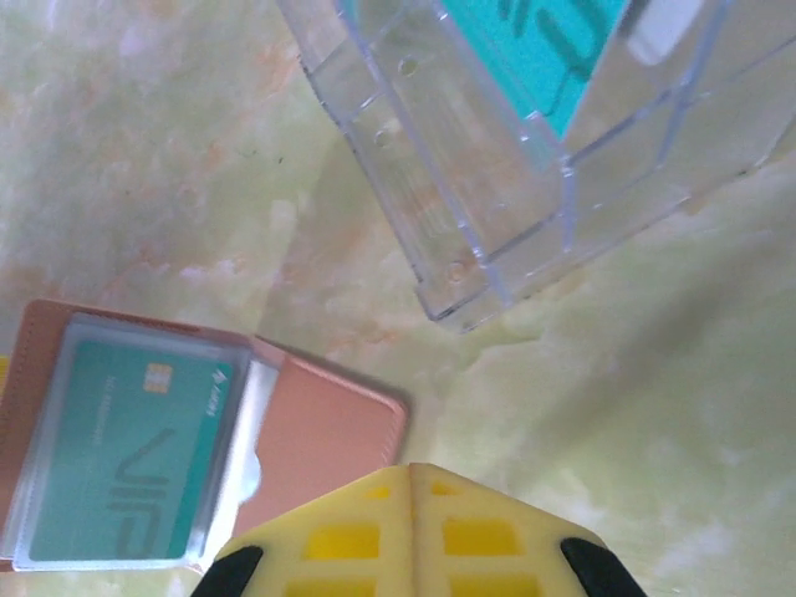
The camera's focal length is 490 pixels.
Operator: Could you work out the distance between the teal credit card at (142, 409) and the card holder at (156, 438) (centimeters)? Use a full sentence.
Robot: Between the teal credit card at (142, 409) and the card holder at (156, 438), the distance is 1.3 cm.
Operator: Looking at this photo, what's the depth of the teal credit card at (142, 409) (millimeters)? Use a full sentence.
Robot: The depth of the teal credit card at (142, 409) is 183 mm.
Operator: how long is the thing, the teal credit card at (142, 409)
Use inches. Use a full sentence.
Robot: Physically, the teal credit card at (142, 409) is about 3.3 in in length.
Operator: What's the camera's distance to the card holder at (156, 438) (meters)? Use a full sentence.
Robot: The distance from the camera to the card holder at (156, 438) is 0.187 m.
